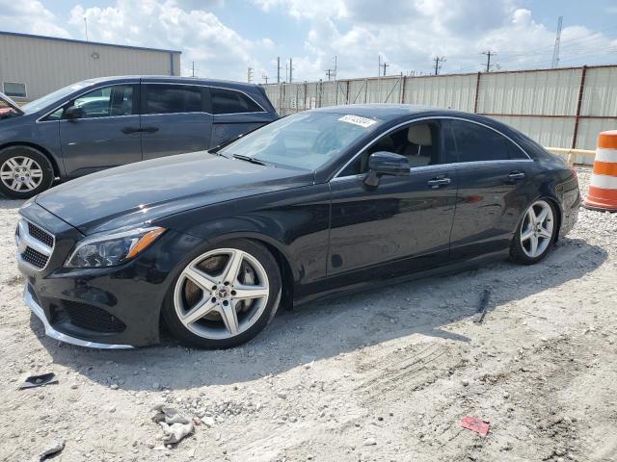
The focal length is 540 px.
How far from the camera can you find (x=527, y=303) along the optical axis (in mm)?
4289

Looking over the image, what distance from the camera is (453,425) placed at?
2674 millimetres

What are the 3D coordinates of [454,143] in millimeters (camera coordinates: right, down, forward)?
(1218, -728, 4500)

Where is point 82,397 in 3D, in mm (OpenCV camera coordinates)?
(-1165, 857, 2779)

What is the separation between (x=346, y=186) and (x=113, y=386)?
1.93m

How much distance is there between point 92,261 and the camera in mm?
2949

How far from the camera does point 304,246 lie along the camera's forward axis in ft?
11.5

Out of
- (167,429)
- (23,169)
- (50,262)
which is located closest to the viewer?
(167,429)

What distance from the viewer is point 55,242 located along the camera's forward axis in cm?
303

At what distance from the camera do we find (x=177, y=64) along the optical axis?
31031 mm

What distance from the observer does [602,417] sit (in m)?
2.80

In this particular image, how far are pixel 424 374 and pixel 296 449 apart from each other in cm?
101

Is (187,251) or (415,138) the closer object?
(187,251)

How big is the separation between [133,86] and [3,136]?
1.81m

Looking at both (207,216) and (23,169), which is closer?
(207,216)

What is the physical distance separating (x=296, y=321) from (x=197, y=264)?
0.96 meters

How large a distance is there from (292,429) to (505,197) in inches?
120

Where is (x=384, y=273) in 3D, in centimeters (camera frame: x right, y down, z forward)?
(56, 32, 401)

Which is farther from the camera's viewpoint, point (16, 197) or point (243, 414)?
point (16, 197)

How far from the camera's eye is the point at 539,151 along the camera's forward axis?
523 cm

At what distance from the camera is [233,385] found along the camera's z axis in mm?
2957

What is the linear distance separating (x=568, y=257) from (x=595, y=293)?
97 cm

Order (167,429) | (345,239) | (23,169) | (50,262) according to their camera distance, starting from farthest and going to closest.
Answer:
(23,169), (345,239), (50,262), (167,429)
